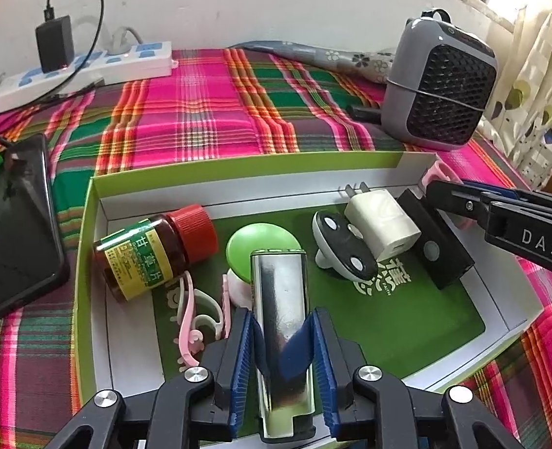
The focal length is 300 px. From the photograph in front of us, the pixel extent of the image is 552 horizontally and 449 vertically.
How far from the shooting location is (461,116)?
0.243m

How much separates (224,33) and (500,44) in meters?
0.589

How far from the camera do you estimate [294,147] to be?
0.763ft

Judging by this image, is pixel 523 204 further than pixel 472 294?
No

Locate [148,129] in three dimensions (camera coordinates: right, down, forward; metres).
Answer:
(-0.100, -0.076, 0.214)

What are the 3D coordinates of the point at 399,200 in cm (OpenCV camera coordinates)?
(8.0, -1.6, 18.4)

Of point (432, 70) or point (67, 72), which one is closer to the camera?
point (432, 70)

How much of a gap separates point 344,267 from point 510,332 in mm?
132

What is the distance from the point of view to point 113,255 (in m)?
0.112

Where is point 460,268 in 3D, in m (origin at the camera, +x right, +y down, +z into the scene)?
(0.107, 0.025, 0.150)

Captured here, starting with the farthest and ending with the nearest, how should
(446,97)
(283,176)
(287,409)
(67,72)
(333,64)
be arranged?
(333,64) → (67,72) → (446,97) → (283,176) → (287,409)

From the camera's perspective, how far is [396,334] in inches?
5.61

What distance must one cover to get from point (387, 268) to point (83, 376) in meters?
0.164

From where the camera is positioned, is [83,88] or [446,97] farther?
[83,88]

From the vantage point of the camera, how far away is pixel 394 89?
9.40 inches

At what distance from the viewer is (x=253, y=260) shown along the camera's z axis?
0.362ft

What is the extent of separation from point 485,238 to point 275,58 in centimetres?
37.9

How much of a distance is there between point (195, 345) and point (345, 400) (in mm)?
68

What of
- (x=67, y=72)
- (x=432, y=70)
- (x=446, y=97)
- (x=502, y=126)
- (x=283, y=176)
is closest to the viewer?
(x=283, y=176)

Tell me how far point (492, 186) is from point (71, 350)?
10.10 inches

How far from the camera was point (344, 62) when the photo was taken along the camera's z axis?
362 millimetres

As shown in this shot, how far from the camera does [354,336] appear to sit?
13.9 centimetres

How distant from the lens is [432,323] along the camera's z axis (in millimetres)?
149
